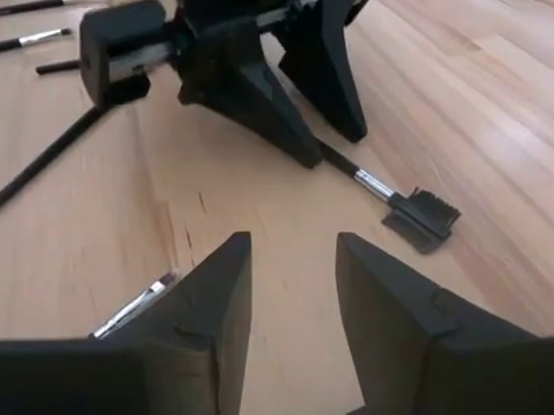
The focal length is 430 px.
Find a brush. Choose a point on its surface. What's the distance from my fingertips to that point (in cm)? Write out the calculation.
Where the fingertips would meet: pixel (298, 250), depth ≈ 10.9 cm
Brush: pixel (422, 218), depth ≈ 19.0 cm
Ahead = object depth - fingertip depth = 19.0 - 10.9 = 8.1 cm
Right of the fingertips ≈ 6.2 cm
Down from the fingertips ≈ 0.0 cm
Total distance = sqrt(ahead^2 + right^2 + down^2) = sqrt(8.1^2 + 6.2^2 + 0.0^2) = 10.2 cm
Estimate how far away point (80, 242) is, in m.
0.193
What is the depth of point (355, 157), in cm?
22.5
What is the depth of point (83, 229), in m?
0.199
